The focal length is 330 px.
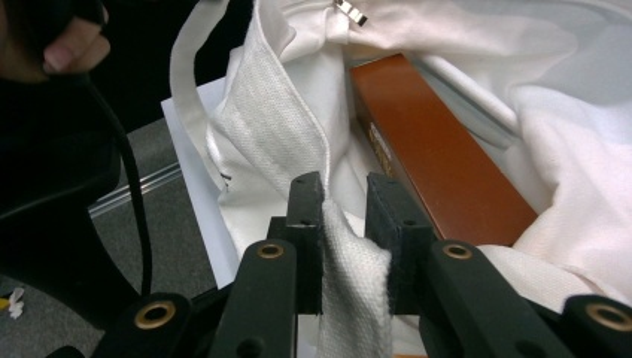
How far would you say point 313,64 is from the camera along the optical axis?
10.39 inches

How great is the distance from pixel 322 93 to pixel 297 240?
0.646ft

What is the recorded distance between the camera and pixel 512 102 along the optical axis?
0.751ft

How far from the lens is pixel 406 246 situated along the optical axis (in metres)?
0.075

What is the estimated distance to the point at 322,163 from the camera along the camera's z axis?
0.121 meters

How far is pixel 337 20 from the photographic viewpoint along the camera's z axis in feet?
0.876

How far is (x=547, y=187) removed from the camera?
18.3 cm

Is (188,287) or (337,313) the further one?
(188,287)

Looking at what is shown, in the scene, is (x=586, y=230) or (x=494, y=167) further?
(x=494, y=167)

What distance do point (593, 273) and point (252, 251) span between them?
154 millimetres

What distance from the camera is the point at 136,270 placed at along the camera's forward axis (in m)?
1.057

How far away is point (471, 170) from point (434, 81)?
12.1 centimetres

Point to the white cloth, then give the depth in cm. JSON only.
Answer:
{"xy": [352, 261], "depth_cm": 8.1}

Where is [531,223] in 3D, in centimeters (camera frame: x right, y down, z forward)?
(10.7, 2.2, 16.0)

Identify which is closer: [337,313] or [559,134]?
[337,313]

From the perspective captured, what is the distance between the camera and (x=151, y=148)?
1460 mm

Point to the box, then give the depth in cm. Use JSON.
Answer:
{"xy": [438, 163], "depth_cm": 19.2}

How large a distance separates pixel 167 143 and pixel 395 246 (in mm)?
1554

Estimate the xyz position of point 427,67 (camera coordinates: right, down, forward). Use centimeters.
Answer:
(9.5, -9.4, 27.4)
